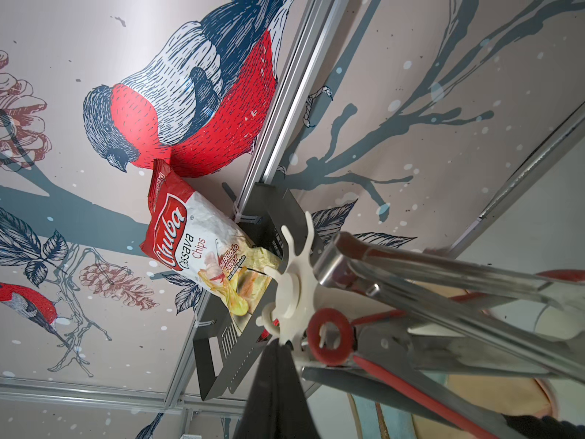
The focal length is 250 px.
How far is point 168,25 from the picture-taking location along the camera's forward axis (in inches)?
11.06

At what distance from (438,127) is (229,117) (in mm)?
339

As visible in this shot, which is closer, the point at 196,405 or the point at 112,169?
the point at 112,169

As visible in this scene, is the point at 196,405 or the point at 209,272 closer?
the point at 209,272

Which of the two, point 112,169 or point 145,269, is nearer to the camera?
point 112,169

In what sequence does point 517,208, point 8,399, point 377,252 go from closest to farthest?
point 377,252 < point 517,208 < point 8,399

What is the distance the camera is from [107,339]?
60.6 cm

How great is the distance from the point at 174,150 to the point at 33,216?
286mm

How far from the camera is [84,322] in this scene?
561 millimetres

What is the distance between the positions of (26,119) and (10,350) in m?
0.615

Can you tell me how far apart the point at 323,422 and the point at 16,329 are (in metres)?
0.843

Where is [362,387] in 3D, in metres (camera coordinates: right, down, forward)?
(0.043, 0.099, 0.161)

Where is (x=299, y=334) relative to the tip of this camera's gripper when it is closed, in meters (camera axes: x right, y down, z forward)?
(0.011, 0.011, 0.045)

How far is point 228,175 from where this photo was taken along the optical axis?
41.3 cm

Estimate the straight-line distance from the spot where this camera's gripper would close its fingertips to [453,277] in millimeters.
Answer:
116

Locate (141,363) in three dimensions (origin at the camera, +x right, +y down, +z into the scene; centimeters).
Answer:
(-43.5, 38.4, 67.6)

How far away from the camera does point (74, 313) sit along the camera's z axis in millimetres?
540

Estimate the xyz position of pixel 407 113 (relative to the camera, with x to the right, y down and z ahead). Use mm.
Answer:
(180, -157, 405)

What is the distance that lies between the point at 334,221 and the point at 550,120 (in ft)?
1.218

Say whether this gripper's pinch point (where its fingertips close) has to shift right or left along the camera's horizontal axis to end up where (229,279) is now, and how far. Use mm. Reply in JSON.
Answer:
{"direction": "left", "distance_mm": 80}

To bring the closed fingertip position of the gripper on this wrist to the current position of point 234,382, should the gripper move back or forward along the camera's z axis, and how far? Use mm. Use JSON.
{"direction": "back", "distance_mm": 22}

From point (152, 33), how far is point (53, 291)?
541mm

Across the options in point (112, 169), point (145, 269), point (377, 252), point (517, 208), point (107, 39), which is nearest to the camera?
point (377, 252)

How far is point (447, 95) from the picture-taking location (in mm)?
397

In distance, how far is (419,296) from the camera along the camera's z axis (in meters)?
0.131

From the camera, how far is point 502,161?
46.2 cm

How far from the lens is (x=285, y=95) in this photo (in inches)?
11.25
